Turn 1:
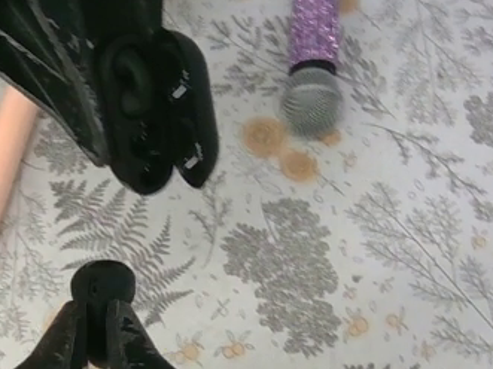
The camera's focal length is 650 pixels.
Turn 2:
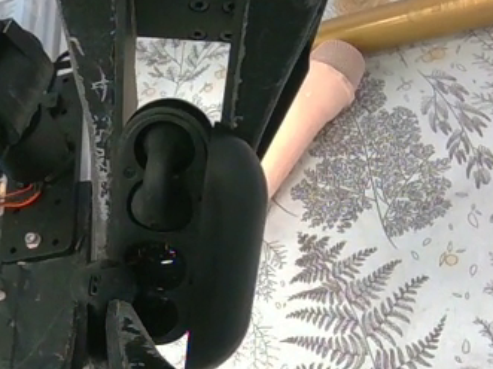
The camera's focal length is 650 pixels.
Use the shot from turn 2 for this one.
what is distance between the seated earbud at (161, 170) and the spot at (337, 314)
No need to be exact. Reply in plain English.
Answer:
Approximately 31cm.
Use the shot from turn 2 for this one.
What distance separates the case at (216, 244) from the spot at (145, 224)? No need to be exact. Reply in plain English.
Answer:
~2cm
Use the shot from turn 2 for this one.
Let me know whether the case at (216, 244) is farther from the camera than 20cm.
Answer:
No.
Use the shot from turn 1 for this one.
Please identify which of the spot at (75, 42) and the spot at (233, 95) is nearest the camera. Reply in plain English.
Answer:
The spot at (75, 42), it seems.
